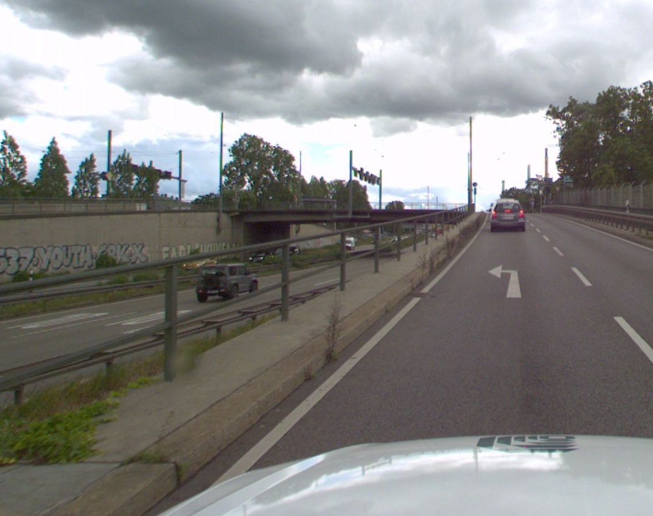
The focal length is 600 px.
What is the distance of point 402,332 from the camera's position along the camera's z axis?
7.63m

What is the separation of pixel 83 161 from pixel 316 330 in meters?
74.3

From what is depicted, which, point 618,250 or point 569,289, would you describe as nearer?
point 569,289

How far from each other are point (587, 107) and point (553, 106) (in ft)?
14.9

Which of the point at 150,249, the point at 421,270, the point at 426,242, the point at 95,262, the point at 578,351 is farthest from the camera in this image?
the point at 150,249

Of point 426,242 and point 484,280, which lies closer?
point 484,280

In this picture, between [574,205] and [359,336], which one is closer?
[359,336]

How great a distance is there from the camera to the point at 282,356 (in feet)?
20.7

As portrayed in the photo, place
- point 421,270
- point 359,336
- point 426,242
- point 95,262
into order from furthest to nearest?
point 95,262, point 426,242, point 421,270, point 359,336

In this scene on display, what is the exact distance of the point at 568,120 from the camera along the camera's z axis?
58.0 meters

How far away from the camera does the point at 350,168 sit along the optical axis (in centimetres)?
8090

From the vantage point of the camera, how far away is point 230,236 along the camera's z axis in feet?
275

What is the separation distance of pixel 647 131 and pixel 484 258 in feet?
166

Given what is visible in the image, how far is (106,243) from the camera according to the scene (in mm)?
60044

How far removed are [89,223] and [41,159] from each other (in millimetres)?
17374

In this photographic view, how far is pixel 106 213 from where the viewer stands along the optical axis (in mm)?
59614

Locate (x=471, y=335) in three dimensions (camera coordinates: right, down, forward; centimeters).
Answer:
(176, 94, 716)

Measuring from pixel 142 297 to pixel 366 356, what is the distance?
98.7ft

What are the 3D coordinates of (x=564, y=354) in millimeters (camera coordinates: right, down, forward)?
(2441, 1018, 5908)

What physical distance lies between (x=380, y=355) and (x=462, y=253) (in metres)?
12.1

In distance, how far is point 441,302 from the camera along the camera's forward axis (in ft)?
31.8

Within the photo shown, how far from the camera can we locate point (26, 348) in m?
19.7

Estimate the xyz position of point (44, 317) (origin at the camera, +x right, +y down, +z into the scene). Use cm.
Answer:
(-1015, 212, 2824)
